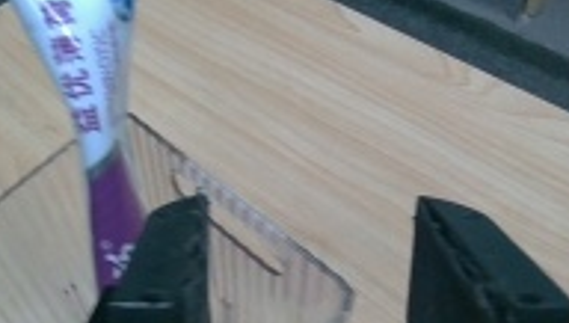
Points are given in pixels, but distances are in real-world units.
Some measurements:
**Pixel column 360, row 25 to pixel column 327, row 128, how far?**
about 101 millimetres

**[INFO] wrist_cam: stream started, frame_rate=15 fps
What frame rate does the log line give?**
The log line gives a frame rate of 15 fps.

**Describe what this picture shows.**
A white and purple tube-like package with Chinese characters on it stands at the left, by a clear tray or box on a light wood-grain surface, with two dark gripper fingers at the bottom edge.

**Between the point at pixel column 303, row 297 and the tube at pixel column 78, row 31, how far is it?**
about 102 millimetres

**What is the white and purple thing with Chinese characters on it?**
It looks like a tube or slim package of some product, though exactly what it holds isn't clear.

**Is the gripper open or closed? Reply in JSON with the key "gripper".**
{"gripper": "open"}

